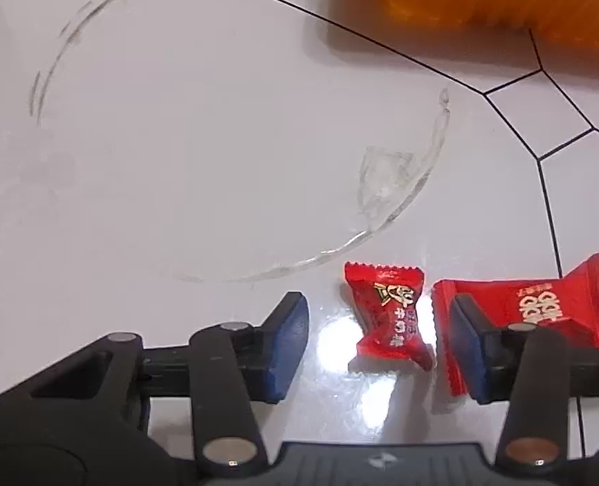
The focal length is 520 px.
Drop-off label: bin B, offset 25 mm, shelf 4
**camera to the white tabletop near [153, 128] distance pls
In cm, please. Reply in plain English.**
Its depth is about 23.2 centimeters.

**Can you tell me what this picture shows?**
A black gripper with blue-tipped fingers reaches over a shiny white surface with black lines, where two red wrapped packets lie near a partly visible orange object.

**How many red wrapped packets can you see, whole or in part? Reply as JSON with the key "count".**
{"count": 2}

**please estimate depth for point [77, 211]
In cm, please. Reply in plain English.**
Around 21.6 centimeters.

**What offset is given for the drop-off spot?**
25 mm

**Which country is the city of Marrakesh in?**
Marrakesh is in Morocco.

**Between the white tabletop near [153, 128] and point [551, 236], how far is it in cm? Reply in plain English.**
That's roughly 18.9 centimeters.

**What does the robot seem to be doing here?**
It seems to be lining up its gripper to pick up a small wrapped item.

